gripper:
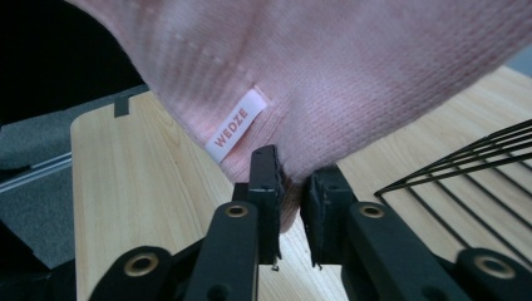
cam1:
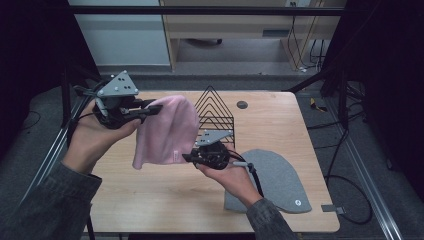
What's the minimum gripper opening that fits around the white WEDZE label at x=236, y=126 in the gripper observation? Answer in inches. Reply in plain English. Approximately 0.5 inches.
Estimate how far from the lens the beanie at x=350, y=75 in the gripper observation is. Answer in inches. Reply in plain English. About 3.6 inches from the camera.
